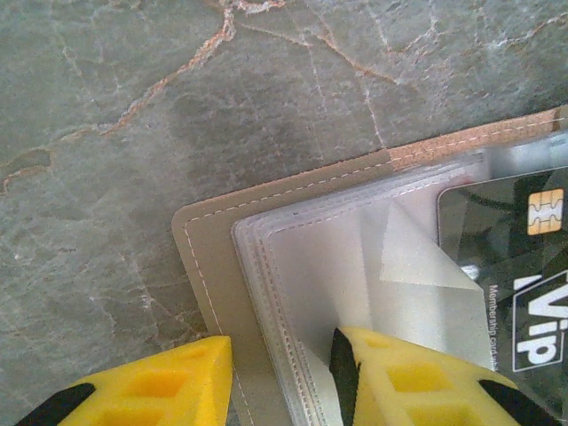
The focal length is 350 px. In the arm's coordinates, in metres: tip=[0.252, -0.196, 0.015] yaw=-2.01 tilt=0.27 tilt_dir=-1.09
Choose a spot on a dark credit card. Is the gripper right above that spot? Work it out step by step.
Dark credit card: pixel (503, 226)
Spot straight below the gripper: (282, 335)
Gap right in the picture ≈ 0.055 m
Gap up in the picture ≈ 0.030 m
Picture right, in the arm's axes = (cos(yaw), sin(yaw)) = (cos(-2.01), sin(-2.01)) = (-0.425, -0.905)
Picture up, in the arm's axes = (-sin(yaw), cos(yaw)) = (0.905, -0.425)
Move = gap right × picture right + gap up × picture up = 0.055 × (-0.425, -0.905) + 0.030 × (0.905, -0.425) = (0.004, -0.063) m
Goal = tip + move = (0.252, -0.196) + (0.004, -0.063) = (0.256, -0.259) m
Distance to move = √(0.004² + (-0.063)²) = 0.063 m
Lined up (within 0.02 m)? 0.063 ≥ 0.02, so no
